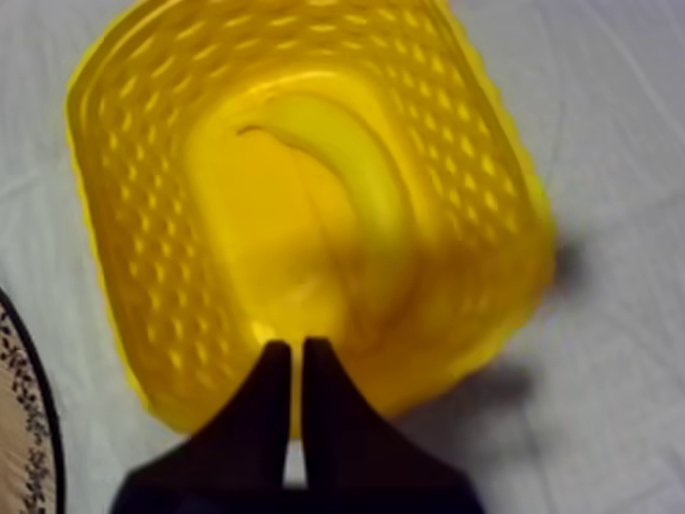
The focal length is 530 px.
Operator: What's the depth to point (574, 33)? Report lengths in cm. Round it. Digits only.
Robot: 31
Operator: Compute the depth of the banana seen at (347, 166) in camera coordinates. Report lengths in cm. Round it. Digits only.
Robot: 31
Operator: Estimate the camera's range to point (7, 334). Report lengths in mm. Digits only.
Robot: 303
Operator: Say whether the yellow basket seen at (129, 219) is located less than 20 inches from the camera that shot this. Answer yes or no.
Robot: Yes
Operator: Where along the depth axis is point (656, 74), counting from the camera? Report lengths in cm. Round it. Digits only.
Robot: 30
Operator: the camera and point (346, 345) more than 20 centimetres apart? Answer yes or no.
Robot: Yes
